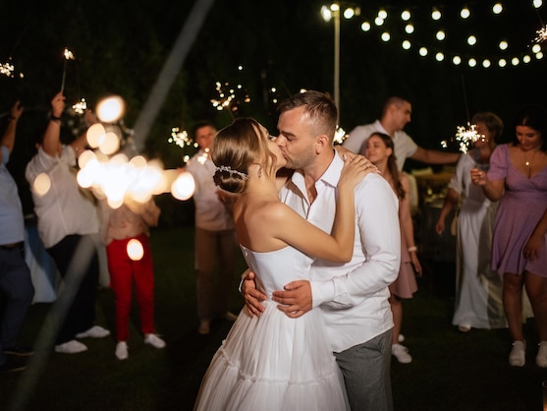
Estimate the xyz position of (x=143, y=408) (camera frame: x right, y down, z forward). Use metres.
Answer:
(-0.82, 1.28, 4.18)

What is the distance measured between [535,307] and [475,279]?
995mm

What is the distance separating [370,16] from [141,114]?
4.89m

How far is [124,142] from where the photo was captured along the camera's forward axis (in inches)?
379

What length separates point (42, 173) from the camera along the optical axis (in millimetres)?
5256

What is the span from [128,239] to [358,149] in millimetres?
2034

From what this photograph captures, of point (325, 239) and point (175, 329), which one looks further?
point (175, 329)

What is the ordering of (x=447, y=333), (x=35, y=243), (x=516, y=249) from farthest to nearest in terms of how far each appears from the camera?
(x=35, y=243) → (x=447, y=333) → (x=516, y=249)

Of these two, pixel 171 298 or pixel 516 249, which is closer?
pixel 516 249

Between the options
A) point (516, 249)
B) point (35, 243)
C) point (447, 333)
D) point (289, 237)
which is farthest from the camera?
point (35, 243)

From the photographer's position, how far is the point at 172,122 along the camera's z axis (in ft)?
35.9

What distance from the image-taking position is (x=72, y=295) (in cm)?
545

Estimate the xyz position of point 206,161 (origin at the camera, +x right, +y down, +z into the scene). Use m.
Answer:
(-0.56, -0.36, 5.52)

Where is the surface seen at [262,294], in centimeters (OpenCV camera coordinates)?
(-4, 36, 266)

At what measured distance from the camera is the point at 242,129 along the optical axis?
8.51 ft

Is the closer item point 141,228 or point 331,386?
point 331,386

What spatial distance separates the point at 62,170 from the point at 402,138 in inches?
115

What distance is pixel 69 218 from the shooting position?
5.33 metres

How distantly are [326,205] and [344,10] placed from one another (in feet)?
16.0

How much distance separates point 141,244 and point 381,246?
2991 millimetres

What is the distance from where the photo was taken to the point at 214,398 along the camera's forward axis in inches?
103

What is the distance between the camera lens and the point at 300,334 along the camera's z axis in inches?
101

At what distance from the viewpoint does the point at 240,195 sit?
108 inches
